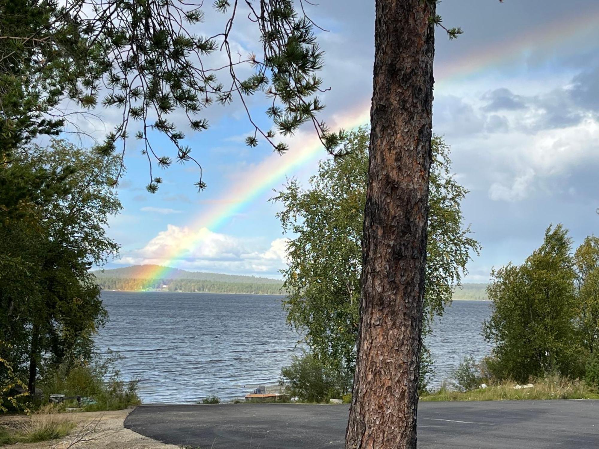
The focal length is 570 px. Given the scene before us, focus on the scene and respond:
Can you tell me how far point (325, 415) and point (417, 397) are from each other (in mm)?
10038

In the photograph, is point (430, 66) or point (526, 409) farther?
point (526, 409)

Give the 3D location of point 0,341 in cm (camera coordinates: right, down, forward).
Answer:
(-509, 200, 977)

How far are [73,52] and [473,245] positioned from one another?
60.3ft

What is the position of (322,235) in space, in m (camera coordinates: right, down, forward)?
(0.88, 0.44, 22.39)

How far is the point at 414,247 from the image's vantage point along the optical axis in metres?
4.26

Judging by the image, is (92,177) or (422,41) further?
(92,177)

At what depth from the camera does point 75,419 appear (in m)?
12.6

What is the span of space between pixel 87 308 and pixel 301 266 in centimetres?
819

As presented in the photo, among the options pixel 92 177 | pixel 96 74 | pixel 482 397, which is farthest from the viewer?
pixel 92 177

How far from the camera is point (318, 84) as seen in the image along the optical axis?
5.99m

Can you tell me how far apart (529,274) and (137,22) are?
23362 mm

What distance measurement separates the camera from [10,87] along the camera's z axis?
22.3 ft

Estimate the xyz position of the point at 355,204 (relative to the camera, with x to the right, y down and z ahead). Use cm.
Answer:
(206, -75, 2130)

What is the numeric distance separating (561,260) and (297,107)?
77.9 ft

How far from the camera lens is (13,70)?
763 cm

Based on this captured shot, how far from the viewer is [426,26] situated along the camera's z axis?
4.49 metres

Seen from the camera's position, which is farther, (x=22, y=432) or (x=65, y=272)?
(x=65, y=272)

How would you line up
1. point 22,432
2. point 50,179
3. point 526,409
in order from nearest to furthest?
point 50,179
point 22,432
point 526,409

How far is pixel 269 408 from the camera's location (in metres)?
15.8

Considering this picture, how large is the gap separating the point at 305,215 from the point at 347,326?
470cm

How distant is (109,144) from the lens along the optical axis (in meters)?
6.34

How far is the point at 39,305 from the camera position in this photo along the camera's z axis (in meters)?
18.5
